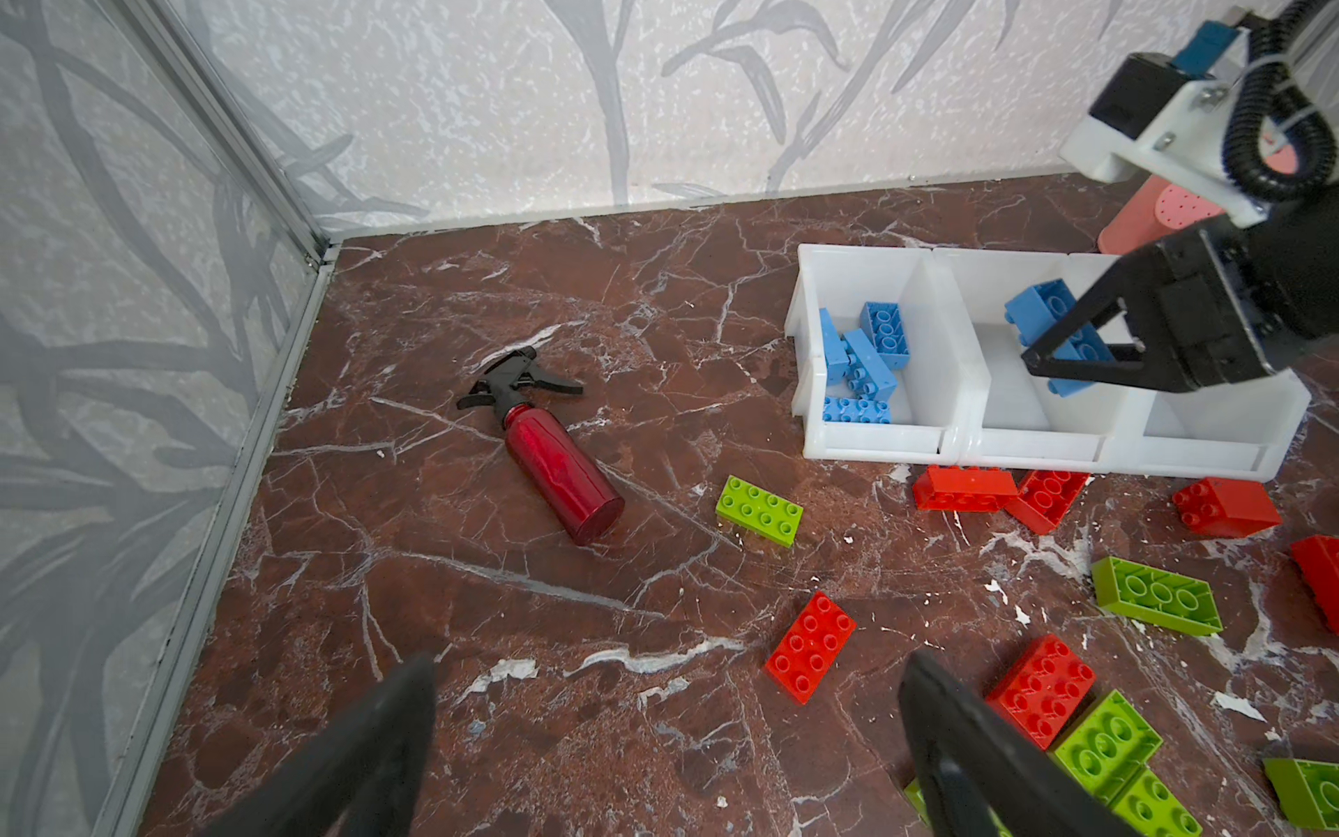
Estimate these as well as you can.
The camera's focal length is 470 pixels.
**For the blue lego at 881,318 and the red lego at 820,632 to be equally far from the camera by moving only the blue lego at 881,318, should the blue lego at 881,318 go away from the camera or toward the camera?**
toward the camera

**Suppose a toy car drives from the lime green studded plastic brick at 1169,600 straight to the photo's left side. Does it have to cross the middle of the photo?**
yes

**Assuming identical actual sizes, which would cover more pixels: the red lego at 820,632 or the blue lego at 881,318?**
the red lego

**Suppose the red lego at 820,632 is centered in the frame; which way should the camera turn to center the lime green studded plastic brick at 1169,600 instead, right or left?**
right

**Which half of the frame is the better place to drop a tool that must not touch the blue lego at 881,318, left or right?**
left

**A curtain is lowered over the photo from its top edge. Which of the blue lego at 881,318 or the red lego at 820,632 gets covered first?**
the blue lego

